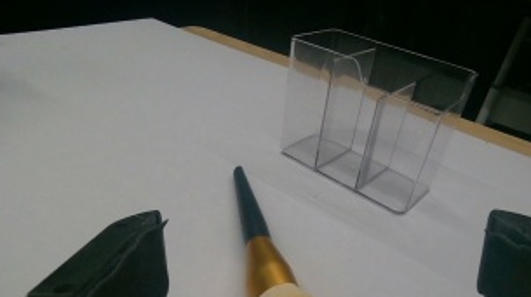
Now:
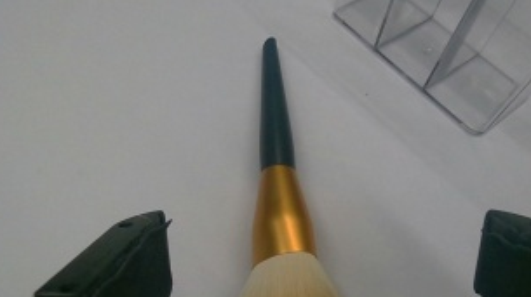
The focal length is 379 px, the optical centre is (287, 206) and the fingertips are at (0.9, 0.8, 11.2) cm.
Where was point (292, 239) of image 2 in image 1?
[280, 278]
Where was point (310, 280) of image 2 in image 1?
[300, 294]
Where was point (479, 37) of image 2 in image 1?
[383, 157]
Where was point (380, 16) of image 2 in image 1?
[314, 150]
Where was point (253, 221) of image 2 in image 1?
[245, 277]
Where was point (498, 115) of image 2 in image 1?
[411, 201]
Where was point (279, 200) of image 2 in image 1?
[264, 256]
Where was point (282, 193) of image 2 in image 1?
[266, 252]
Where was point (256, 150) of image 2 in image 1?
[239, 233]
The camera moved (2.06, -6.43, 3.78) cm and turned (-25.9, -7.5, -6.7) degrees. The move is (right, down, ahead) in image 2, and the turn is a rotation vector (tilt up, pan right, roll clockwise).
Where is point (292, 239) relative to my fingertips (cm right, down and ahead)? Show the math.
In image 1: (280, 278)
Lens distortion: small
With the camera's turn undone = (280, 278) rotated by (25.9, 7.5, 6.7) degrees = (333, 105)
Parallax in y = 105 - 239 = -134 px
Pixels from centre = 105 - 206 = -101 px
Depth = (focal length * move down - pixels from centre * move ahead) / parallax = (379 * (-6.43) - (-101) * 3.78) / (-134) = (-2436.97 - (-381.78)) / (-134) = -2055.19 / (-134) = 15.3 cm
Right of the camera = (x - centre x) * depth / focal length = (292 - 287) * 15.3 / 379 = 0.2 cm
Down from the camera = (y - centre y) * depth / focal length = (239 - 206) * 15.3 / 379 = 1.3 cm
Offset = (right, down, depth) - fingertips = (0.2, 1.3, 15.3) - (0.9, 0.8, 11.2) = (-0.7, 0.5, 4.1) cm
Between the fingers? no
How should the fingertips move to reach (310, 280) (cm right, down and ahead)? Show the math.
In image 1: (300, 294)
Lens distortion: small
With the camera's turn undone = (300, 294) rotated by (25.9, 7.5, 6.7) degrees = (351, 124)
Parallax in y = 124 - 280 = -156 px
Pixels from centre = 124 - 206 = -82 px
Depth = (focal length * move down - pixels from centre * move ahead) / parallax = (379 * (-6.43) - (-82) * 3.78) / (-156) = (-2436.97 - (-309.96)) / (-156) = -2127.01 / (-156) = 13.6 cm
Right of the camera = (x - centre x) * depth / focal length = (310 - 287) * 13.6 / 379 = 0.8 cm
Down from the camera = (y - centre y) * depth / focal length = (280 - 206) * 13.6 / 379 = 2.7 cm
Offset = (right, down, depth) - fingertips = (0.8, 2.7, 13.6) - (0.9, 0.8, 11.2) = (-0.1, 1.9, 2.4) cm
Between the fingers? no
